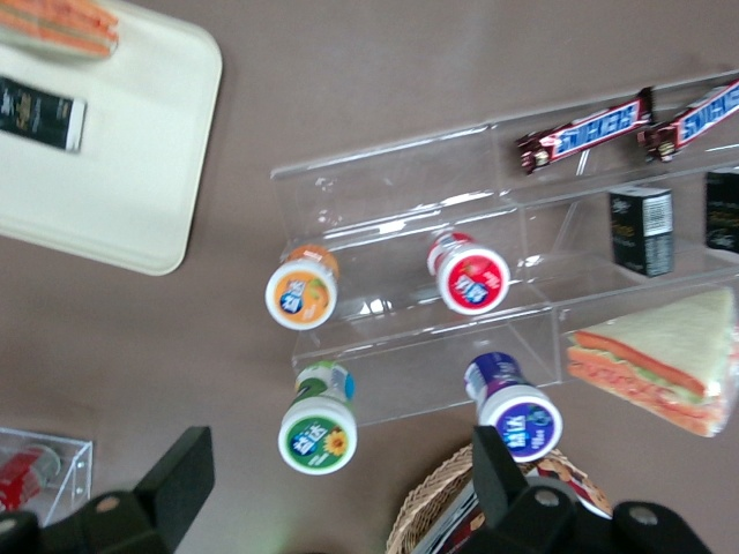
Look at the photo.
range to the spot at pixel 382,418: 0.413 m.
the spot at pixel 87,328 camera depth: 0.531 m.
how much farther the spot at pixel 271,531 is than the spot at pixel 396,293: 0.082 m.
spatial distance the spot at pixel 87,328 to the spot at pixel 271,531: 0.365 m.
measured distance the spot at pixel 400,284 to the spot at pixel 307,224: 0.128 m.
line length the spot at pixel 396,293 to the spot at pixel 434,314: 0.053 m.
depth at the spot at pixel 434,314: 0.537 m.
the spot at pixel 307,224 camera range: 0.508 m.
